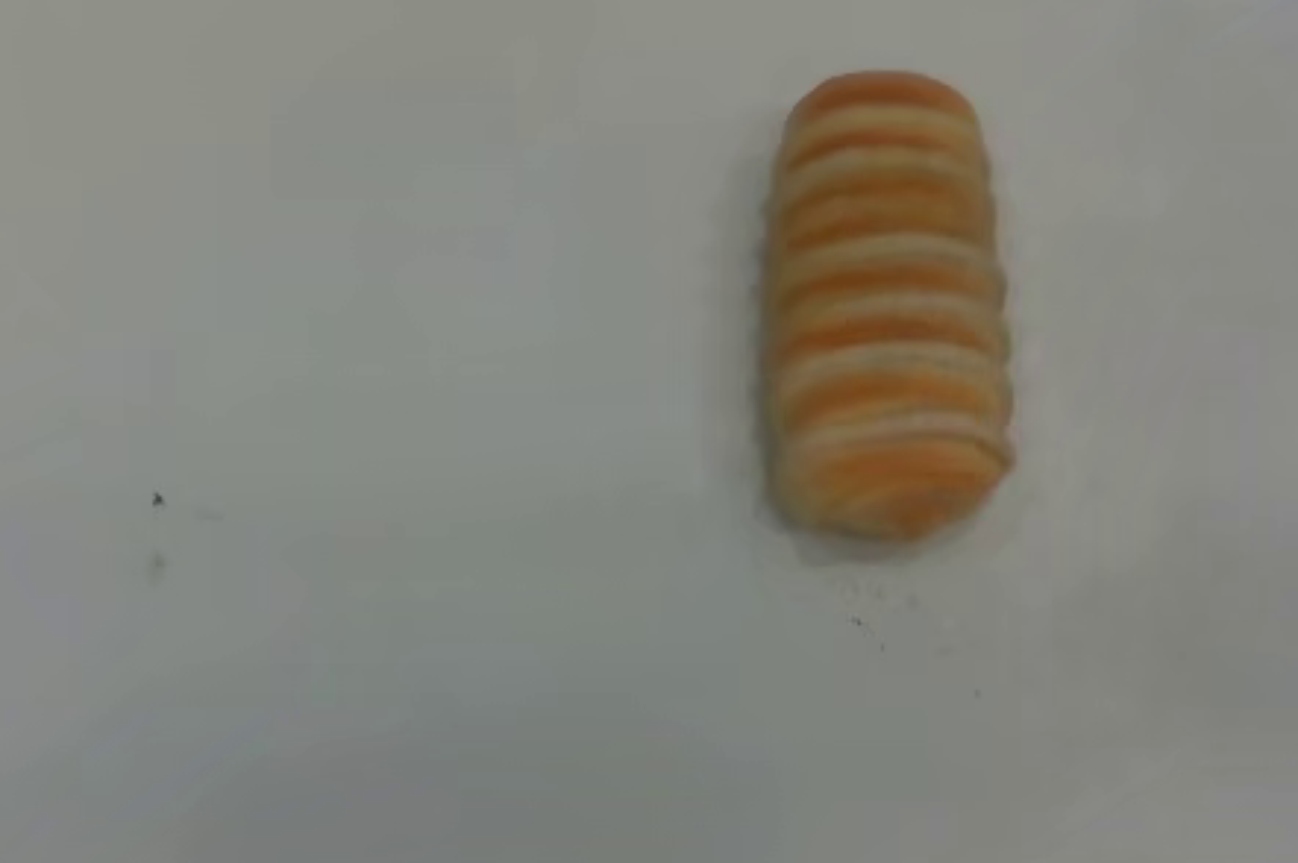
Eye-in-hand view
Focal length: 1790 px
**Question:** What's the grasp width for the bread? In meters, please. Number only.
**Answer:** 0.06

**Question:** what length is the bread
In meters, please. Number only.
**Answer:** 0.13

